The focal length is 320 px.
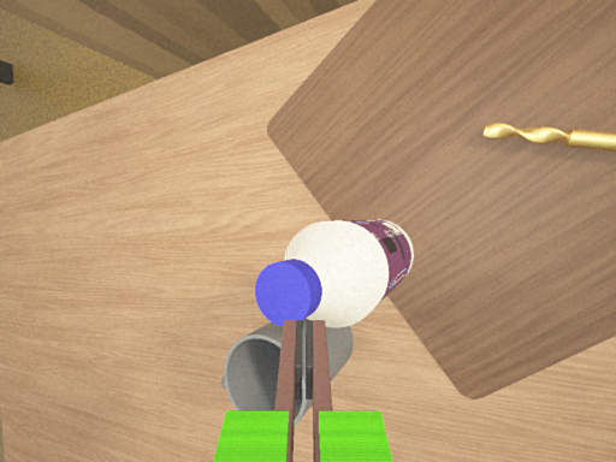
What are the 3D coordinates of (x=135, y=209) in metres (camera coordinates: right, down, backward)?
(-0.256, -0.031, -0.474)

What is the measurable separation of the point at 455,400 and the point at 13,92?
2872mm

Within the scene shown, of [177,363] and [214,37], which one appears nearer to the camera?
[177,363]

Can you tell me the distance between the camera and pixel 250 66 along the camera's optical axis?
1.227 feet

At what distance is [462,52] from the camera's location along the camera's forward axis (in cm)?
27.6

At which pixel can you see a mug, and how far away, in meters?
(261, 367), 0.306 meters

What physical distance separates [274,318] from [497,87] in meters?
0.26

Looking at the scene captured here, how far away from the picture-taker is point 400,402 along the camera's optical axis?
0.31 m

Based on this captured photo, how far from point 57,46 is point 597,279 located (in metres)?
2.52

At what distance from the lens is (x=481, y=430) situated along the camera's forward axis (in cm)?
28.2

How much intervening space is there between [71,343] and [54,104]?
6.240ft

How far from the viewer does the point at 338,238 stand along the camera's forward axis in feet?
0.59

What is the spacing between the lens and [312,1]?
799 millimetres

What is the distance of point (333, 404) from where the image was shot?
34.4cm

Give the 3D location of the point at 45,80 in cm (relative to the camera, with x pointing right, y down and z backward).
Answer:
(-154.9, -89.0, -188.0)

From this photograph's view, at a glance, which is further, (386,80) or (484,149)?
(386,80)

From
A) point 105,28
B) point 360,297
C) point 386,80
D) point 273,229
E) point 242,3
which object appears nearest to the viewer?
point 360,297

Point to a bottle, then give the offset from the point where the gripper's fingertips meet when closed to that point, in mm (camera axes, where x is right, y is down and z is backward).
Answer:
(339, 271), offset (18, -15, -55)

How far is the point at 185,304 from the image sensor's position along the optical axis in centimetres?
43.5
